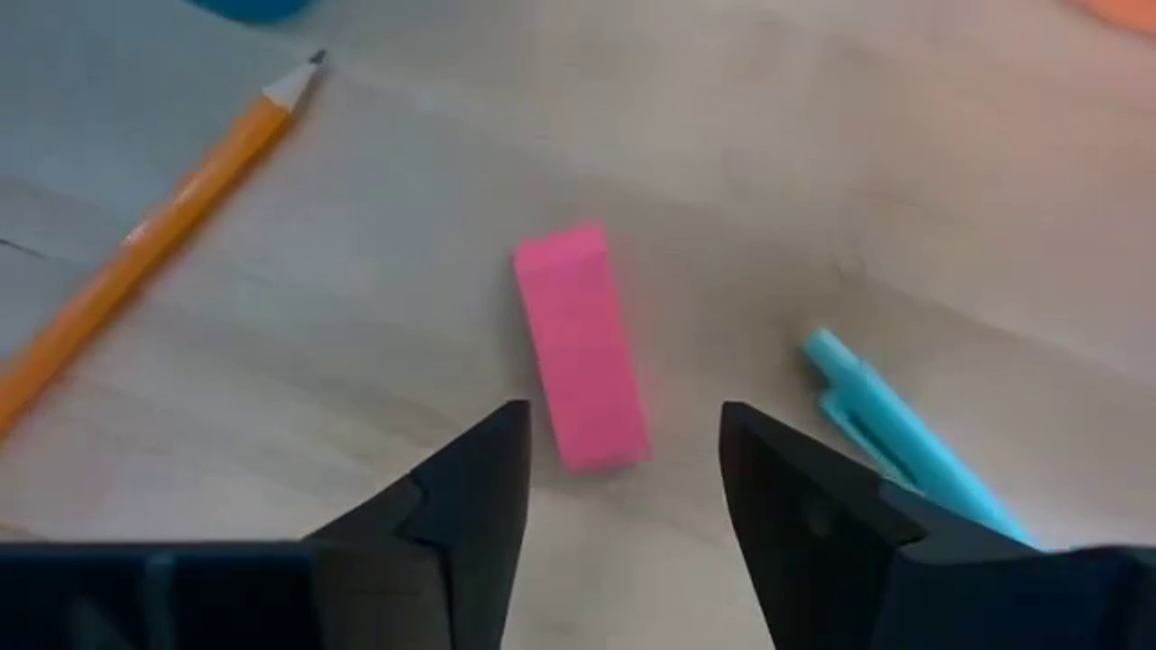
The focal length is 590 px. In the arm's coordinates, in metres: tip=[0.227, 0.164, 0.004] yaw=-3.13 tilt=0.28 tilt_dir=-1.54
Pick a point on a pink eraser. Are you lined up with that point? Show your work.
Pink eraser: pixel (578, 347)
Spot straight below the gripper: (630, 414)
Error right in the picture ≈ -0.011 m
Error up in the picture ≈ 0.015 m
Picture right, in the arm's axes = (cos(yaw), sin(yaw)) = (cos(-3.13), sin(-3.13)) = (-1.000, -0.012)
Picture up, in the arm's axes = (-sin(yaw), cos(yaw)) = (0.012, -1.000)
Move = error right × picture right + error up × picture up = -0.011 × (-1.000, -0.012) + 0.015 × (0.012, -1.000) = (0.011, -0.015) m
New position = tip + move = (0.227, 0.164) + (0.011, -0.015) = (0.238, 0.149) m
Distance to move = √(0.011² + (-0.015)²) = 0.019 m
Lined up (within 0.02 m)? 0.019 < 0.02, so yes
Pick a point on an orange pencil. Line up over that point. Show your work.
Orange pencil: pixel (149, 244)
Spot straight below the gripper: (630, 414)
Error right in the picture ≈ -0.099 m
Error up in the picture ≈ 0.037 m
Picture right, in the arm's axes = (cos(yaw), sin(yaw)) = (cos(-3.13), sin(-3.13)) = (-1.000, -0.012)
Picture up, in the arm's axes = (-sin(yaw), cos(yaw)) = (0.012, -1.000)
Move = error right × picture right + error up × picture up = -0.099 × (-1.000, -0.012) + 0.037 × (0.012, -1.000) = (0.099, -0.036) m
New position = tip + move = (0.227, 0.164) + (0.099, -0.036) = (0.326, 0.128) m
Distance to move = √(0.099² + (-0.036)²) = 0.105 m
Lined up already (within 0.02 m)? 0.105 ≥ 0.02, so no
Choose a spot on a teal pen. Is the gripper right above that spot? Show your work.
Teal pen: pixel (911, 457)
Spot straight below the gripper: (630, 414)
Error right in the picture ≈ 0.062 m
Error up in the picture ≈ -0.010 m
Picture right, in the arm's axes = (cos(yaw), sin(yaw)) = (cos(-3.13), sin(-3.13)) = (-1.000, -0.012)
Picture up, in the arm's axes = (-sin(yaw), cos(yaw)) = (0.012, -1.000)
Move = error right × picture right + error up × picture up = 0.062 × (-1.000, -0.012) + (-0.010) × (0.012, -1.000) = (-0.062, 0.009) m
New position = tip + move = (0.227, 0.164) + (-0.062, 0.009) = (0.165, 0.173) m
Distance to move = √((-0.062)² + 0.009²) = 0.063 m
Lined up (within 0.02 m)? 0.063 ≥ 0.02, so no
